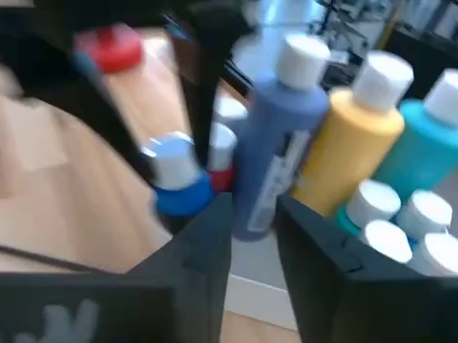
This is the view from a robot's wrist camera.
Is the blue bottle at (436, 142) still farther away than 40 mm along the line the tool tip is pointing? yep
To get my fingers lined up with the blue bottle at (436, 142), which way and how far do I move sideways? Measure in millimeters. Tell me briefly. 114 mm right, approximately.
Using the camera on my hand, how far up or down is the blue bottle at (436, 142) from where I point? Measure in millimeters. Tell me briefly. Nudge it 8 mm up.
